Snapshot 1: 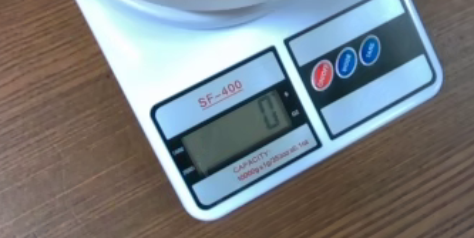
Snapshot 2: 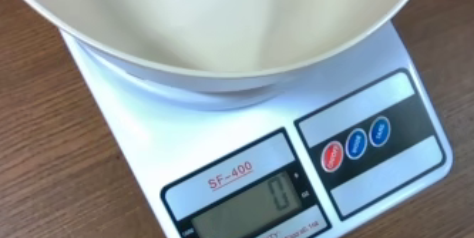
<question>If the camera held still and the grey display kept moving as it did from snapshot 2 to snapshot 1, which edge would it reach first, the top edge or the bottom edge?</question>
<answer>the top edge</answer>
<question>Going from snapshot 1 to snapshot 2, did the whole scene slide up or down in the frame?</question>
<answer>down</answer>
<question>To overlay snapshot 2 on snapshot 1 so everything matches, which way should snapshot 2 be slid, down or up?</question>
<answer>up</answer>
